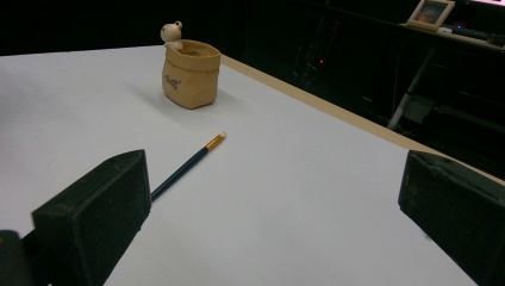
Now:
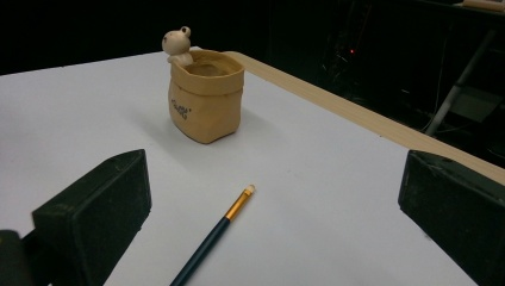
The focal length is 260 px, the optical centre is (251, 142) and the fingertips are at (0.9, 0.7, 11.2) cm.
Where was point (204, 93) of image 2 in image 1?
[191, 68]
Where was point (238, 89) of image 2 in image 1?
[216, 68]
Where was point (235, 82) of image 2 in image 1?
[214, 63]
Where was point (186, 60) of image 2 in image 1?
[178, 45]
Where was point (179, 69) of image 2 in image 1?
[173, 51]
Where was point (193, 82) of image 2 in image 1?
[183, 60]
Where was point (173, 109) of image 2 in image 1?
[166, 82]
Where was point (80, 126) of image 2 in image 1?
[92, 94]
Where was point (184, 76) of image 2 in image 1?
[176, 56]
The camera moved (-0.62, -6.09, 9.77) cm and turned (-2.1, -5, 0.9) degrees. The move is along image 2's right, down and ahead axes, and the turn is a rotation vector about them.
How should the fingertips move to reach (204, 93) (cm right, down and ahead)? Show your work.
Same point in image 1: (191, 68)
Lens distortion: small
Without the rotation = (191, 68) rotated by (2.1, 5, -0.9) degrees = (213, 60)
Shift in y = 60 − 93 = -33 px
Pixels from centre = 60 − 142 = -82 px
Depth = (focal length × move down − pixels from centre × move ahead) / shift = (260 × (-6.09) − (-82) × 9.77) / (-33) = (-1583.4 − (-801.14)) / (-33) = -782.26 / (-33) = 23.7 cm
Right of the camera = (x − centre x) × depth / focal length = (204 − 251) × 23.7 / 260 = -4.3 cm
Down from the camera = (y − centre y) × depth / focal length = (93 − 142) × 23.7 / 260 = -4.5 cm
Offset = (right, down, depth) − fingertips = (-4.3, -4.5, 23.7) − (0.9, 0.7, 11.2) = (-5.2, -5.2, 12.5) cm
Between the fingers? no
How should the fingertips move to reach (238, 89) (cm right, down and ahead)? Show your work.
Same point in image 1: (216, 68)
Lens distortion: small
Without the rotation = (216, 68) rotated by (2.1, 5, -0.9) degrees = (237, 59)
Shift in y = 59 − 89 = -30 px
Pixels from centre = 59 − 142 = -83 px
Depth = (focal length × move down − pixels from centre × move ahead) / shift = (260 × (-6.09) − (-83) × 9.77) / (-30) = (-1583.4 − (-810.91)) / (-30) = -772.49 / (-30) = 25.7 cm
Right of the camera = (x − centre x) × depth / focal length = (238 − 251) × 25.7 / 260 = -1.3 cm
Down from the camera = (y − centre y) × depth / focal length = (89 − 142) × 25.7 / 260 = -5.2 cm
Offset = (right, down, depth) − fingertips = (-1.3, -5.2, 25.7) − (0.9, 0.7, 11.2) = (-2.2, -5.9, 14.5) cm
Between the fingers? no
